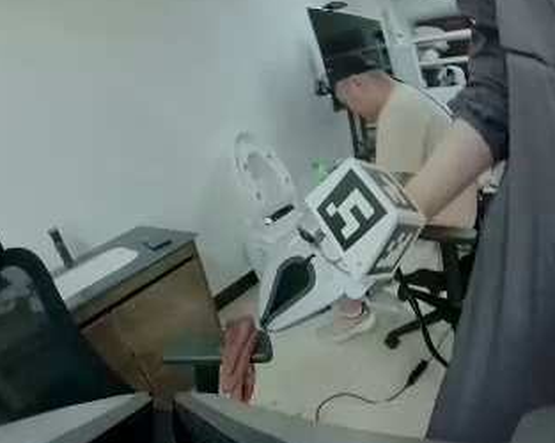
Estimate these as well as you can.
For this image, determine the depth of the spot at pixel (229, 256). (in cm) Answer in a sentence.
The camera is 158.0cm from the spot at pixel (229, 256).
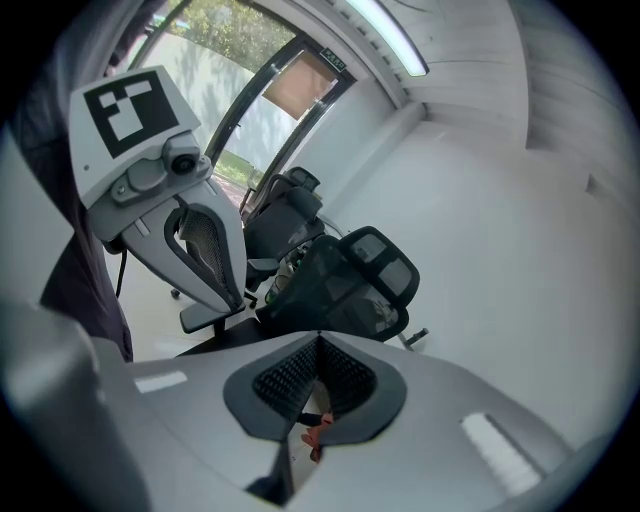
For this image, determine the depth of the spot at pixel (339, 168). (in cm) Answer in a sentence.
The camera is 183.2cm from the spot at pixel (339, 168).
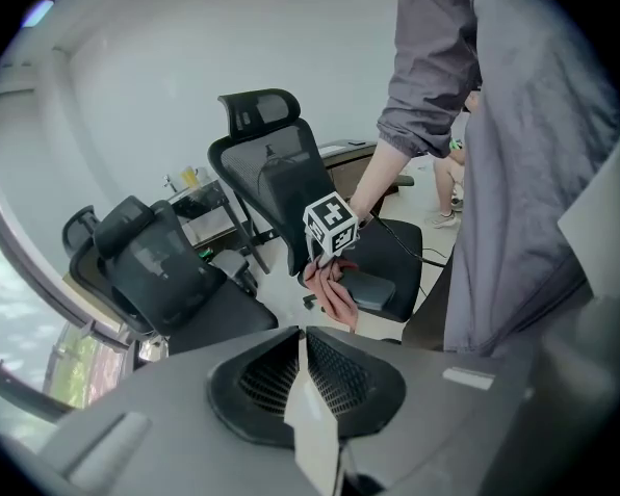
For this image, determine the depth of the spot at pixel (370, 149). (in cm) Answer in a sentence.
The camera is 92.3cm from the spot at pixel (370, 149).
